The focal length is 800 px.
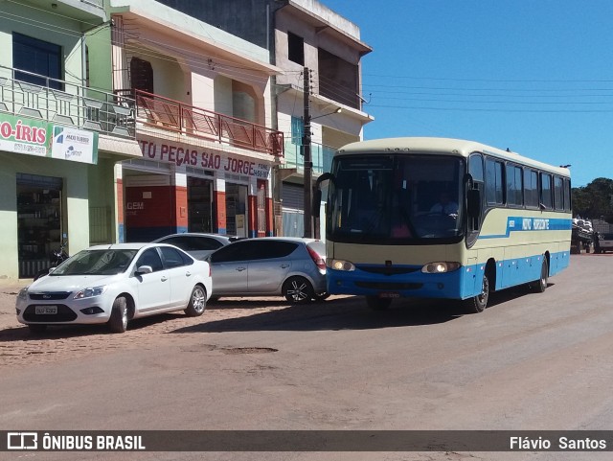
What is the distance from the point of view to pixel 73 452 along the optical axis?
654cm

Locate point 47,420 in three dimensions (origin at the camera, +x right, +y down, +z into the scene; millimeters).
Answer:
(-2446, 1790, 7590)

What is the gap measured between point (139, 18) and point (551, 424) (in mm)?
22906

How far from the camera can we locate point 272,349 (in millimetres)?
11867

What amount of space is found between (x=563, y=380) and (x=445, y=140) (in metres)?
7.07

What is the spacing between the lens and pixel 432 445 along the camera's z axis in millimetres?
6656

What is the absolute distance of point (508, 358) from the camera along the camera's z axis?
35.4 feet

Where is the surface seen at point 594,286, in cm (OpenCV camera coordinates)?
(840, 162, 2347)

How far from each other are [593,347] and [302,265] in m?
8.33

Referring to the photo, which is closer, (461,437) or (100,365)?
(461,437)

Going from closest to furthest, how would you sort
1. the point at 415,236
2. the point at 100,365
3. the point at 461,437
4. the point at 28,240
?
the point at 461,437
the point at 100,365
the point at 415,236
the point at 28,240

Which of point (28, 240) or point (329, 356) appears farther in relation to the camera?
point (28, 240)

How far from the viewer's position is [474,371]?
9.91 metres

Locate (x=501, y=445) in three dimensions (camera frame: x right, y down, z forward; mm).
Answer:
(1607, 1769, 6629)

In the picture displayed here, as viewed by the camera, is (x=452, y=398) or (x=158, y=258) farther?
(x=158, y=258)

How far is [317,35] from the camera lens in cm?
4075

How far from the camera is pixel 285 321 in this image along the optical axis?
15562 mm

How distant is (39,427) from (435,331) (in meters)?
8.07

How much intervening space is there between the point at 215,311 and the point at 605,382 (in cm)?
1036

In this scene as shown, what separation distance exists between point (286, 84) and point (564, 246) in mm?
16845

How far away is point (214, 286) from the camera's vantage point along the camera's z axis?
19.3m

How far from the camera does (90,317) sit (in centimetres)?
1356

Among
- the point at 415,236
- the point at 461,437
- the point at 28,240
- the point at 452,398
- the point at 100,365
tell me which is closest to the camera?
the point at 461,437
